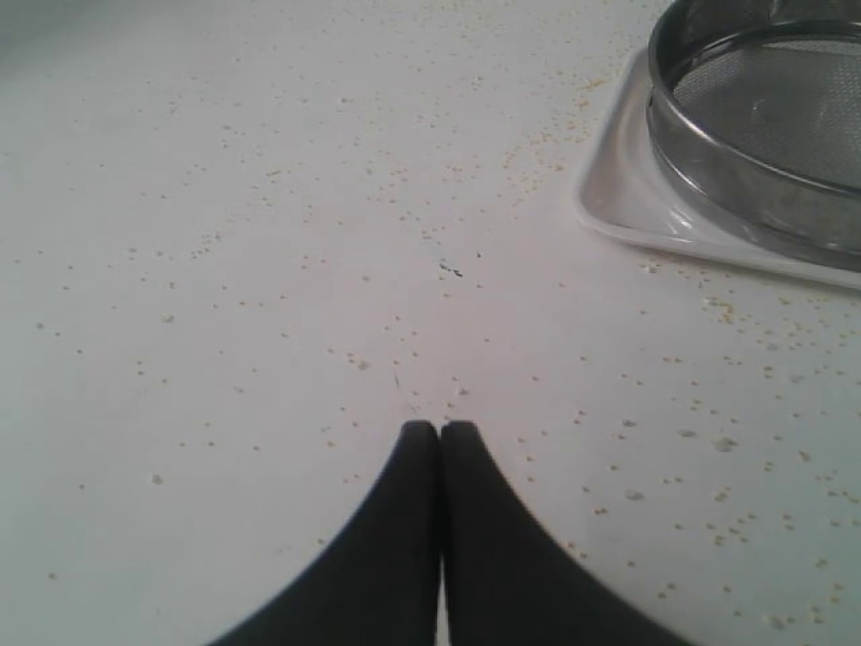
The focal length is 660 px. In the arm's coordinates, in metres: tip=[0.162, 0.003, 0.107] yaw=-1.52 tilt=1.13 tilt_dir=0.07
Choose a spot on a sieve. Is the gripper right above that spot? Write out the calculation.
Sieve: pixel (755, 115)
Going straight down, the gripper lands: below the image
Error right in the image ≈ 0.173 m
Error up in the image ≈ 0.262 m
Image right, in the arm's axes = (cos(yaw), sin(yaw)) = (cos(-1.52), sin(-1.52)) = (0.051, -0.999)
Image up, in the arm's axes = (-sin(yaw), cos(yaw)) = (0.999, 0.051)
Move = error right × image right + error up × image up = 0.173 × (0.051, -0.999) + 0.262 × (0.999, 0.051) = (0.271, -0.159) m
Goal = tip + move = (0.162, 0.003) + (0.271, -0.159) = (0.433, -0.156) m
Length of the move = √(0.271² + (-0.159)²) = 0.314 m
Lined up (within 0.02 m)? 0.314 ≥ 0.02, so no
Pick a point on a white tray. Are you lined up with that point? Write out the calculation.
White tray: pixel (626, 201)
Going straight down, the gripper lands: below the image
Error right in the image ≈ 0.097 m
Error up in the image ≈ 0.212 m
Image right, in the arm's axes = (cos(yaw), sin(yaw)) = (cos(-1.52), sin(-1.52)) = (0.051, -0.999)
Image up, in the arm's axes = (-sin(yaw), cos(yaw)) = (0.999, 0.051)
Move = error right × image right + error up × image up = 0.097 × (0.051, -0.999) + 0.212 × (0.999, 0.051) = (0.217, -0.086) m
Goal = tip + move = (0.162, 0.003) + (0.217, -0.086) = (0.379, -0.083) m
Length of the move = √(0.217² + (-0.086)²) = 0.233 m
Lined up (within 0.02 m)? 0.233 ≥ 0.02, so no
